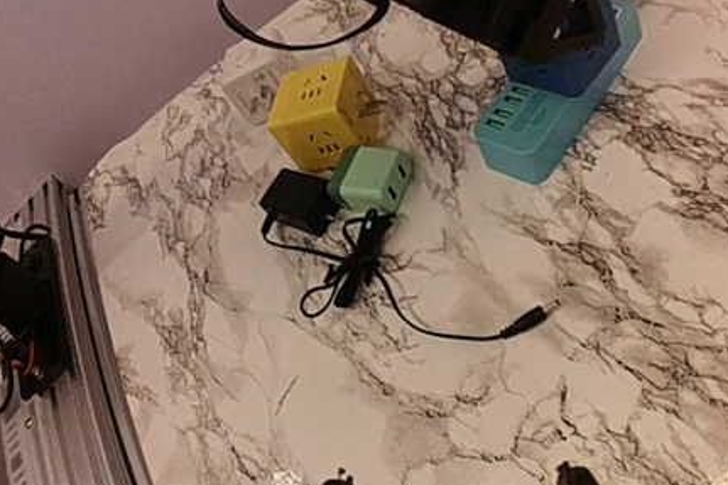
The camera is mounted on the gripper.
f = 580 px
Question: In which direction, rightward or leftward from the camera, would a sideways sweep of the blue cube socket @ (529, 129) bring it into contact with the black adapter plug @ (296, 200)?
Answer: leftward

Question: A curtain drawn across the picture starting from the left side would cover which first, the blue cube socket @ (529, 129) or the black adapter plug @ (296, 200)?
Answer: the black adapter plug

